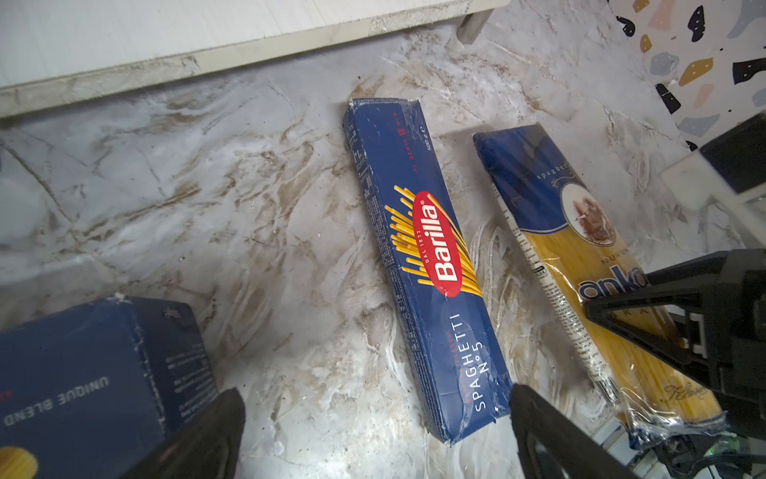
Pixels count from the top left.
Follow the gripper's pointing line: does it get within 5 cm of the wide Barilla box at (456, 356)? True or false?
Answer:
false
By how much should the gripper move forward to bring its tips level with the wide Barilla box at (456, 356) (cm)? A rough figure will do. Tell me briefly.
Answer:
That'd be 8 cm.
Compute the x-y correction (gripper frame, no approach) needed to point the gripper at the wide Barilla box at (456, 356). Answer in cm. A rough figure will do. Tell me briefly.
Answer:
You'd move 6 cm right and 7 cm down.
